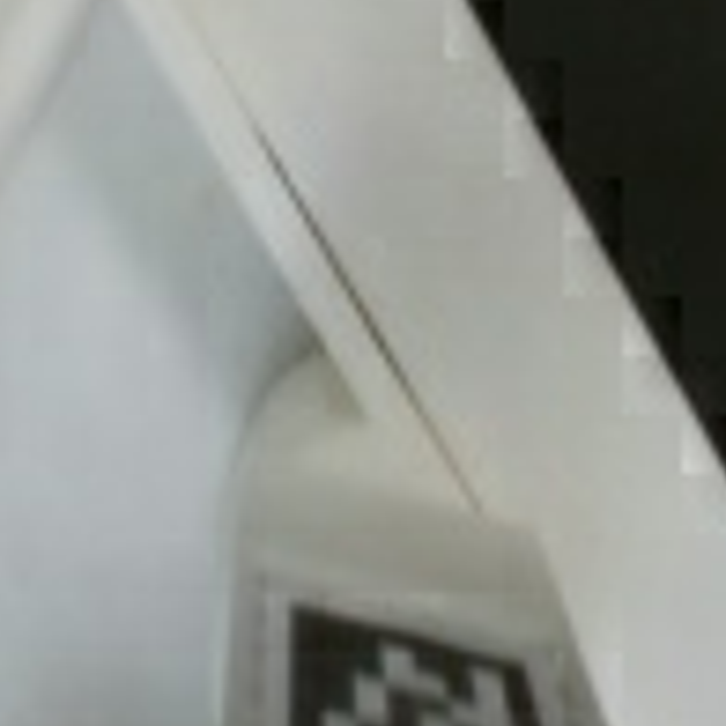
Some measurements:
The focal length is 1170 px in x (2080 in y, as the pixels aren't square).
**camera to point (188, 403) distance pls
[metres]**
About 0.150 metres

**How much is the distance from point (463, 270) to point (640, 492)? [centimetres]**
About 2.5 centimetres

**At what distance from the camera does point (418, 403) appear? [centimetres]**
About 12.6 centimetres

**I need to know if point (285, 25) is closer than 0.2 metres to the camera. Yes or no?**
Yes

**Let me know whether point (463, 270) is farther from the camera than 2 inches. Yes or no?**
Yes

